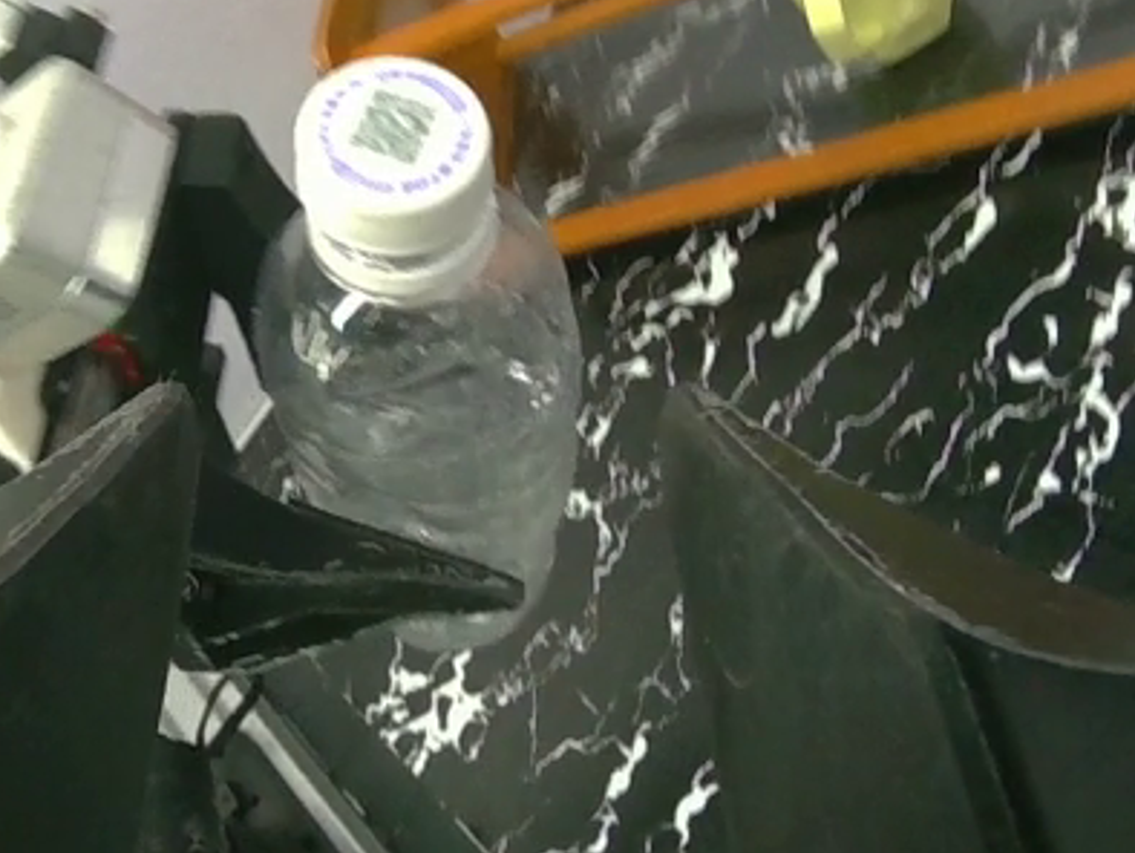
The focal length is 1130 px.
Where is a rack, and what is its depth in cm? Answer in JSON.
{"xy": [430, 15], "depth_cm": 60.9}
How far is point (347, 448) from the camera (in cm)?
23.1
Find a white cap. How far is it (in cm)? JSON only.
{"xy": [393, 136], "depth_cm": 17.0}
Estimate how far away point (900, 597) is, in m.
0.079
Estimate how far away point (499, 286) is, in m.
0.205
